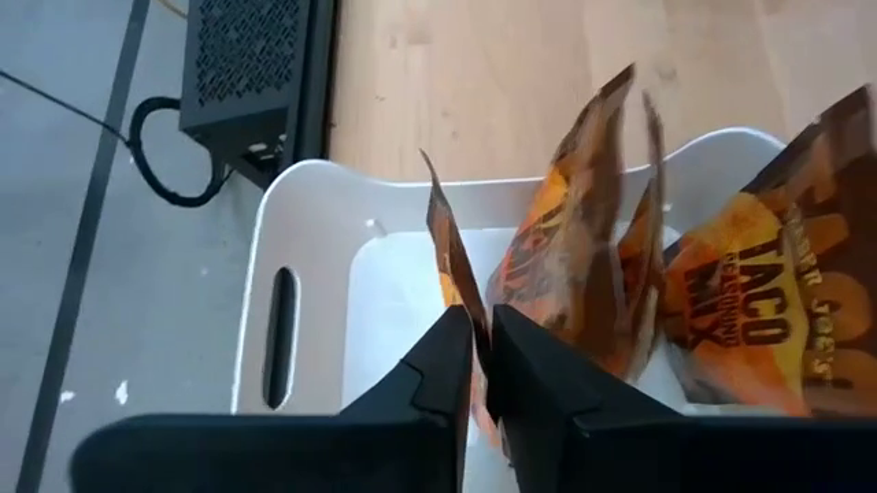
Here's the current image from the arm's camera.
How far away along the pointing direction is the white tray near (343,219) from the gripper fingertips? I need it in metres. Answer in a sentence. Ignoring sideways offset, the white tray near (343,219) is ahead of the fingertips along the tool axis by 0.114 metres.
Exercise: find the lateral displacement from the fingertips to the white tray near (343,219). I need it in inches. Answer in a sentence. With respect to the gripper tips, the lateral displacement of the white tray near (343,219) is 2.3 inches to the left.
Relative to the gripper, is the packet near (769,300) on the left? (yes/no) No
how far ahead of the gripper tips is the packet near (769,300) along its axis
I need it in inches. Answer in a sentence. Projected onto the approach axis, the distance from the fingertips to the packet near (769,300) comes to 0.9 inches.
